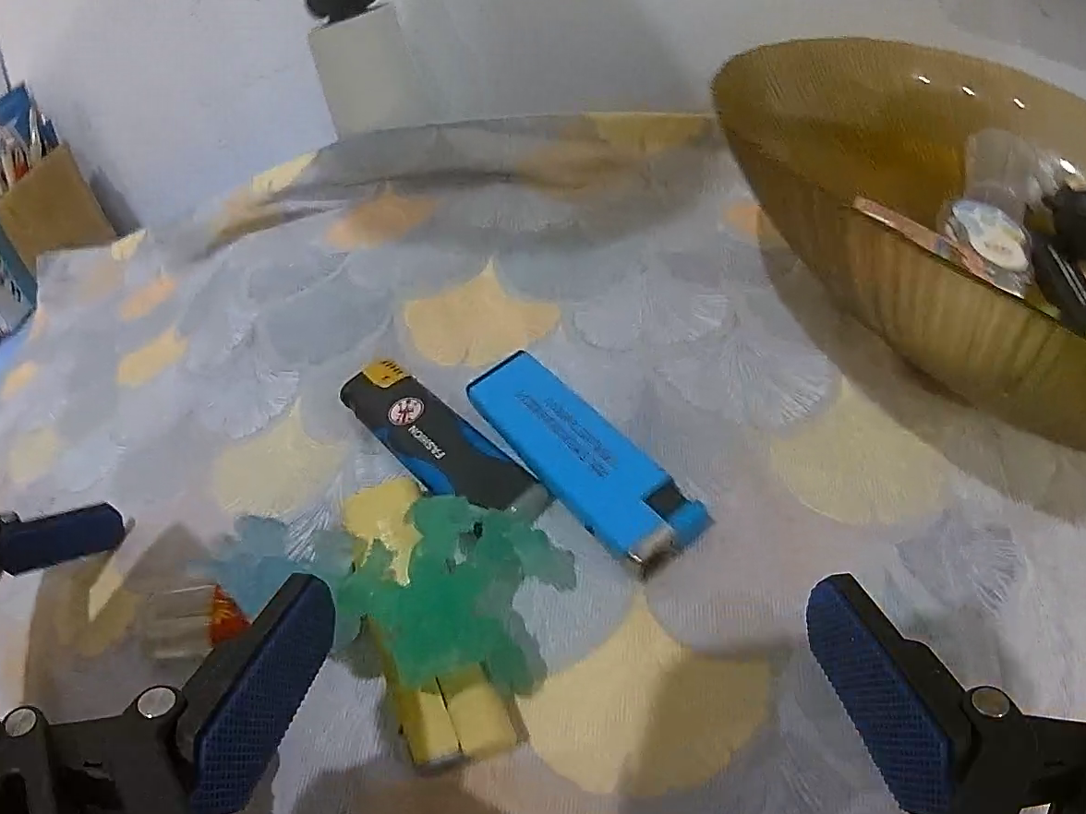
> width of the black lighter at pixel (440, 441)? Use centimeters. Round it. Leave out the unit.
2
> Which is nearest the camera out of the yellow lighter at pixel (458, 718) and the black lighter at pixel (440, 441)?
yellow lighter
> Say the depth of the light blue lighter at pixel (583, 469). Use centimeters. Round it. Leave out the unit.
15
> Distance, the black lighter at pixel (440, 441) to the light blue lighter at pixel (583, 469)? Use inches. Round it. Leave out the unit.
2
